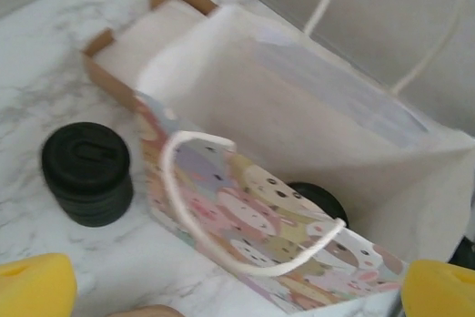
Question: Along the line the hand is pointing, how far ahead of the fingertips does the paper bag located at (310, 120) lie in meters? Round it.
Answer: 0.23 metres

Question: Measure the sideways offset of the paper bag located at (310, 120) from the jaws. (in meters) Round it.
Answer: Right: 0.06 metres

